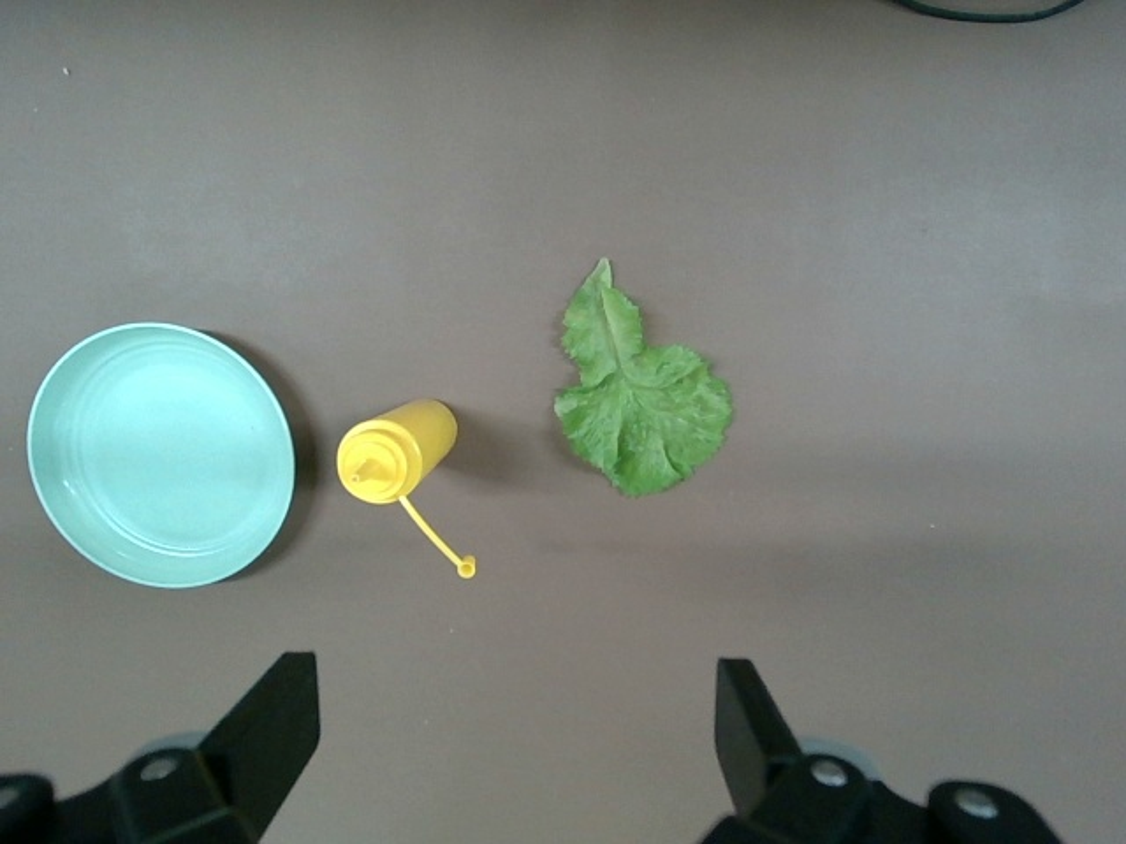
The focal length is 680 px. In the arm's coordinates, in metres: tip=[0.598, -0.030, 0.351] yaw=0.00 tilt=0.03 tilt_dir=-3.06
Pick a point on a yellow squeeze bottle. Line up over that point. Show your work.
Yellow squeeze bottle: pixel (393, 449)
Spot straight below the gripper: (562, 448)
Error right in the image ≈ -0.087 m
Error up in the image ≈ 0.023 m
Image right, in the arm's axes = (cos(yaw), sin(yaw)) = (cos(0.00), sin(0.00)) = (1.000, 0.000)
Image up, in the arm's axes = (-sin(yaw), cos(yaw)) = (0.000, 1.000)
Move = error right × image right + error up × image up = -0.087 × (1.000, 0.000) + 0.023 × (0.000, 1.000) = (-0.087, 0.023) m
Goal = tip + move = (0.598, -0.030) + (-0.087, 0.023) = (0.511, -0.007) m
Distance to move = √((-0.087)² + 0.023²) = 0.090 m
Lined up to begin with (within 0.02 m)? 0.090 ≥ 0.02, so no
